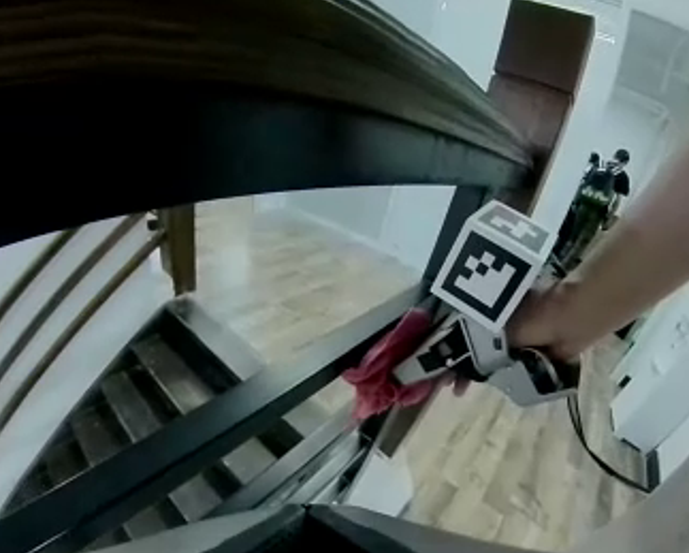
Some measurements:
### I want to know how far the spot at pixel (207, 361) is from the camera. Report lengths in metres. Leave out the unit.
1.521

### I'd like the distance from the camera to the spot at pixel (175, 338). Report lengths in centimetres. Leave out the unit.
163.6

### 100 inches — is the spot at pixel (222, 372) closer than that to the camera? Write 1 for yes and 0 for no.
1

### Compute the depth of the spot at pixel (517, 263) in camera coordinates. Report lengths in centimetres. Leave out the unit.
23.1

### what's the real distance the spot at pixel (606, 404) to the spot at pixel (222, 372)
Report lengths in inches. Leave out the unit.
93.0

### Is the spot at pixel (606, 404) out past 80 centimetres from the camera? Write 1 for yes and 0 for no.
1

